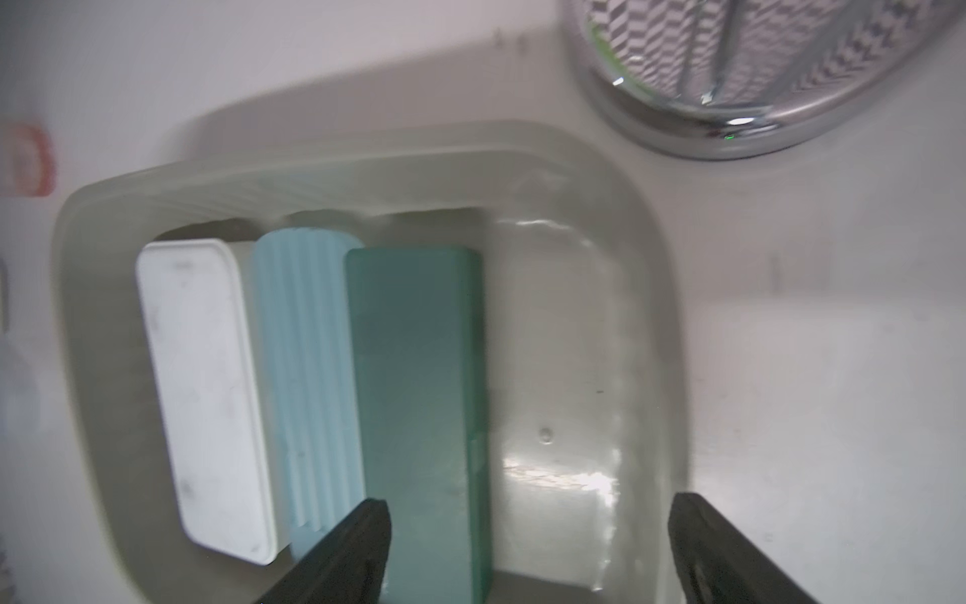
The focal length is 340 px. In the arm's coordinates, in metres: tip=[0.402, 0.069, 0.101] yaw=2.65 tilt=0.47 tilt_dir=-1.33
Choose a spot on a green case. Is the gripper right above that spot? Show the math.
Green case: pixel (414, 288)
Where the gripper would land: (557, 391)
Offset right in the image ≈ -0.065 m
Offset up in the image ≈ 0.051 m
Image right, in the arm's axes = (cos(yaw), sin(yaw)) = (cos(2.65), sin(2.65)) = (-0.882, 0.472)
Image up, in the arm's axes = (-sin(yaw), cos(yaw)) = (-0.472, -0.882)
Move = offset right × image right + offset up × image up = -0.065 × (-0.882, 0.472) + 0.051 × (-0.472, -0.882) = (0.033, -0.076) m
Target = tip + move = (0.402, 0.069) + (0.033, -0.076) = (0.435, -0.007) m
Distance to move = √(0.033² + (-0.076)²) = 0.083 m
Lined up (within 0.02 m)? 0.083 ≥ 0.02, so no
